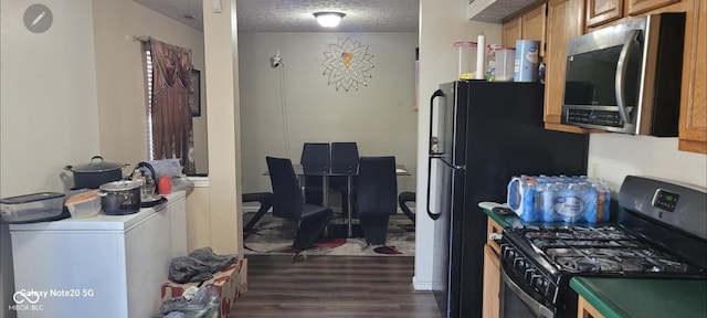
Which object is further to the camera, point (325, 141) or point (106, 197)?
point (325, 141)

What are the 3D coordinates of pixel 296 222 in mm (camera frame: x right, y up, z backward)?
(-656, -732, -5395)

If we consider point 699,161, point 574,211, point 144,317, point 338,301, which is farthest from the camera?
point 338,301

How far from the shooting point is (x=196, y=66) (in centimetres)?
546

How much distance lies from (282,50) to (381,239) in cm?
278

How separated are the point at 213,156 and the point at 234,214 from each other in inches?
17.5

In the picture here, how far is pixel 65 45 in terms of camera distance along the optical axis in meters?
2.67

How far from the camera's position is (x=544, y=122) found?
254 centimetres

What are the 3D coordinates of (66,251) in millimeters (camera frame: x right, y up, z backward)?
(-1377, -443, -2248)

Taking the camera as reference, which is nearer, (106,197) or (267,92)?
(106,197)

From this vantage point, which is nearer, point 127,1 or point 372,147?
point 127,1

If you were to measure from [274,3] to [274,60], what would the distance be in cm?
172

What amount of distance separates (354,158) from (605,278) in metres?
4.35

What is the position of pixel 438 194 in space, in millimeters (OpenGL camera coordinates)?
(569, -242, -3150)

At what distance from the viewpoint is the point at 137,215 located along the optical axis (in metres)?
2.41

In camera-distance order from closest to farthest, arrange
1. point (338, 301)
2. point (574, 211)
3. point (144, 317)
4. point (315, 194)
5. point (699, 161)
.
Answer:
point (699, 161), point (574, 211), point (144, 317), point (338, 301), point (315, 194)

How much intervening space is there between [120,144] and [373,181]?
2190 mm

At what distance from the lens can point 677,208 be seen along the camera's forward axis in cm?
162

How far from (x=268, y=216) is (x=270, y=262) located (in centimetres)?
167

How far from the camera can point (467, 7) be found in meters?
3.26

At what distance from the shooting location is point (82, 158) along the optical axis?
2.85m

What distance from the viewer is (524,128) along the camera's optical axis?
256 centimetres

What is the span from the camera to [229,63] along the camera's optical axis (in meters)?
3.26
